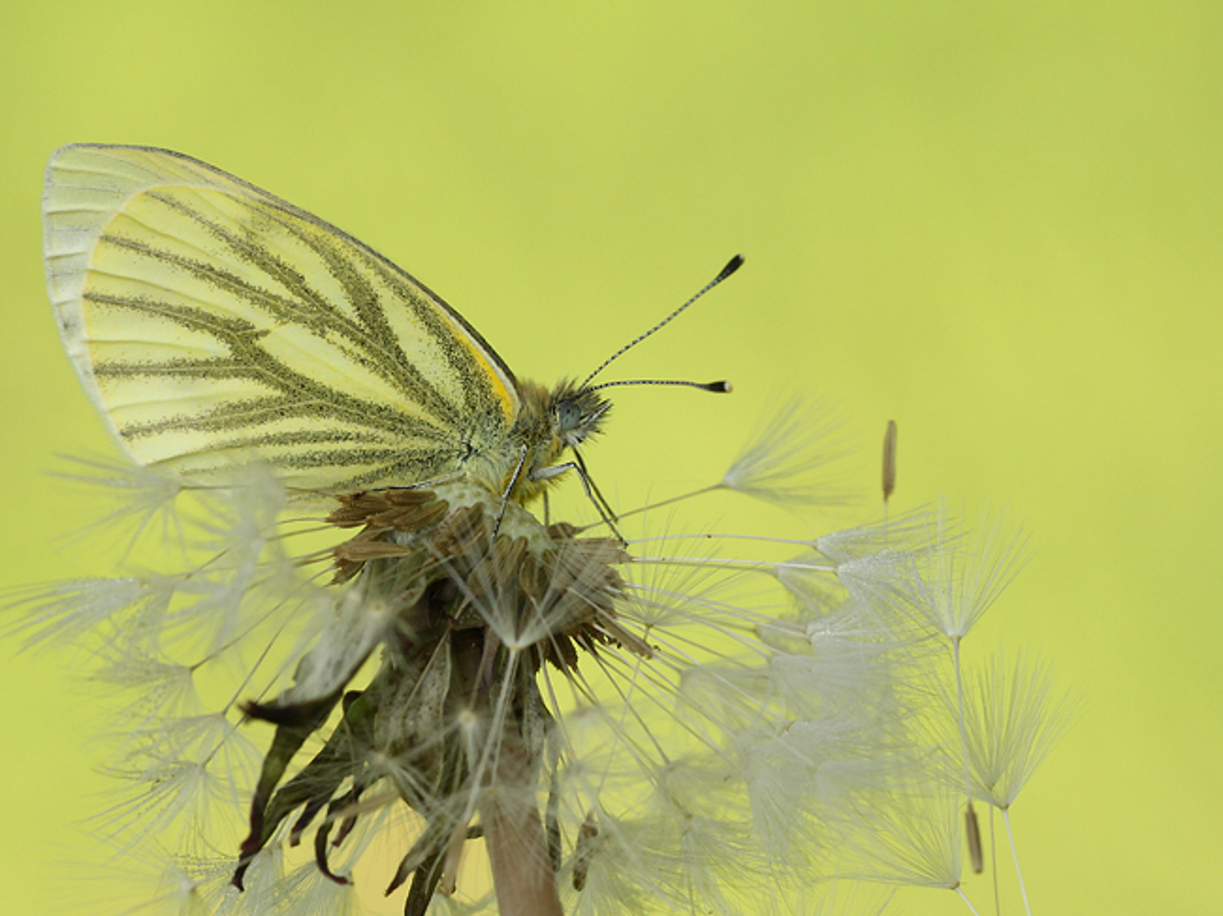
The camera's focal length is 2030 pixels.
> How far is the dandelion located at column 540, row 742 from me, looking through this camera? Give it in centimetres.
8.1 cm
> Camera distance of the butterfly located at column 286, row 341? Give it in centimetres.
8.8 cm
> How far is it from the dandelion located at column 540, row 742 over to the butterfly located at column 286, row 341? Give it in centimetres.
2.1 cm
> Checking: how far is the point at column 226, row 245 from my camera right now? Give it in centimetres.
8.7 cm
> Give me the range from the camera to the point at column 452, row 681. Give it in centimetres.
8.0 cm
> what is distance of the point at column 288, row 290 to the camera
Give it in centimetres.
8.8 cm
